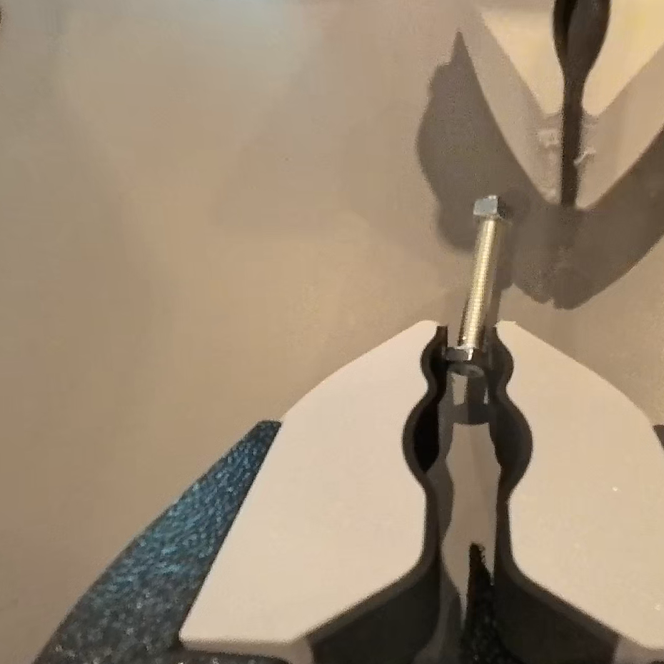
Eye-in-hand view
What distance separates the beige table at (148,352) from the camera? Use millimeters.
214 mm.

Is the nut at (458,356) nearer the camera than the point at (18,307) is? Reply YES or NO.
YES.

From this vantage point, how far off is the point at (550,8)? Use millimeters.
103 mm.

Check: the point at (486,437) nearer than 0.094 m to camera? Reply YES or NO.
NO.

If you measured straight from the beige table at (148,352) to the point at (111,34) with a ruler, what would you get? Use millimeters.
173 mm.

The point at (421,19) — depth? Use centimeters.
20.6 cm.

